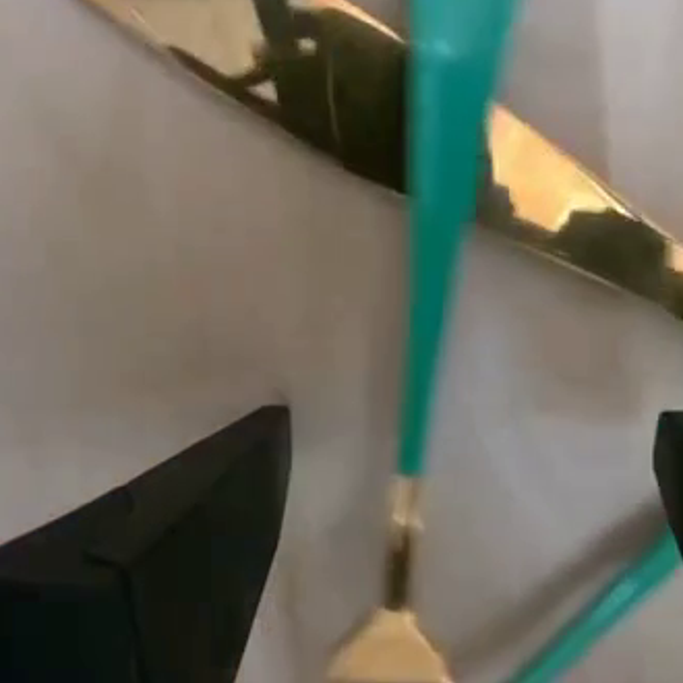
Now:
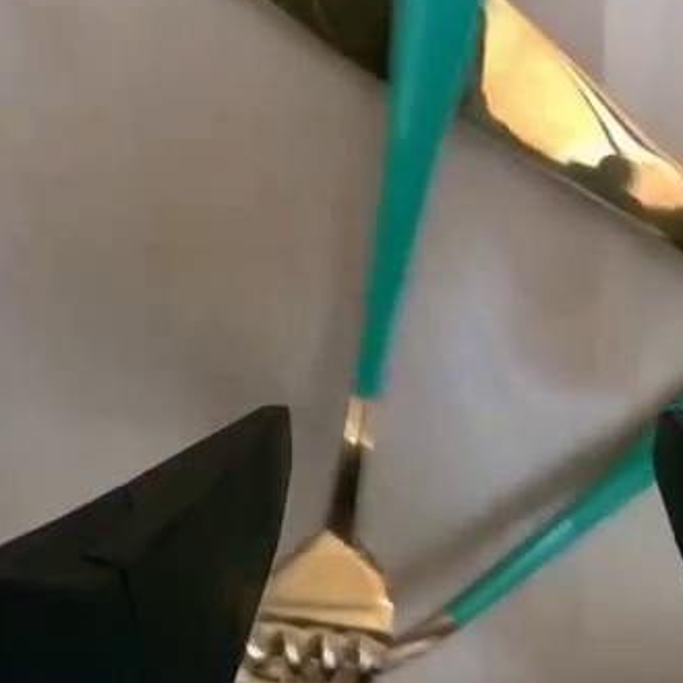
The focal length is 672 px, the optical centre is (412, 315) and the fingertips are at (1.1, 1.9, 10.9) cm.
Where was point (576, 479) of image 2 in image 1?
[624, 550]
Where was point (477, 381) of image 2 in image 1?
[517, 462]
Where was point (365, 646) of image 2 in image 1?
out of view
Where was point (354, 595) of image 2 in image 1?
[416, 674]
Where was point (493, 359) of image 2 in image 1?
[531, 440]
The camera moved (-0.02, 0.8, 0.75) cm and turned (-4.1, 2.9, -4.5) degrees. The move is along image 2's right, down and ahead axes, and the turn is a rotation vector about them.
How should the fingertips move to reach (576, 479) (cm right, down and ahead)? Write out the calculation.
Same point in image 1: (624, 550)
Lens distortion: small
With the camera's turn undone = (624, 550) rotated by (4.1, -2.9, 4.5) degrees = (566, 508)
Disparity in y = 508 − 479 = 29 px
Pixels from centre = 508 − 315 = 193 px
Depth = (focal length × move down − pixels from centre × move ahead) / disparity = (672 × 0.8 − 193 × 0.75) / 29 = (537.6 − 144.75) / 29 = 392.85 / 29 = 13.5 cm
Right of the camera = (x − centre x) × depth / focal length = (576 − 412) × 13.5 / 672 = 3.3 cm
Down from the camera = (y − centre y) × depth / focal length = (479 − 315) × 13.5 / 672 = 3.3 cm
From the fingertips = (right, down, depth) − fingertips = (3.3, 3.3, 13.5) − (1.1, 1.9, 10.9) = (2.2, 1.4, 2.6) cm
Between the fingers? no
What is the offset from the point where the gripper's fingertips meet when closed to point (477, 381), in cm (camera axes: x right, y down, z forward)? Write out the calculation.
Same point in image 1: (517, 462)
Lens distortion: small
With the camera's turn undone = (517, 462) rotated by (4.1, -2.9, 4.5) degrees = (472, 418)
Disparity in y = 418 − 381 = 37 px
Pixels from centre = 418 − 315 = 103 px
Depth = (focal length × move down − pixels from centre × move ahead) / disparity = (672 × 0.8 − 103 × 0.75) / 37 = (537.6 − 77.25) / 37 = 460.35 / 37 = 12.4 cm
Right of the camera = (x − centre x) × depth / focal length = (477 − 412) × 12.4 / 672 = 1.2 cm
Down from the camera = (y − centre y) × depth / focal length = (381 − 315) × 12.4 / 672 = 1.2 cm
From the fingertips = (right, down, depth) − fingertips = (1.2, 1.2, 12.4) − (1.1, 1.9, 10.9) = (0.1, -0.7, 1.5) cm
Between the fingers? no
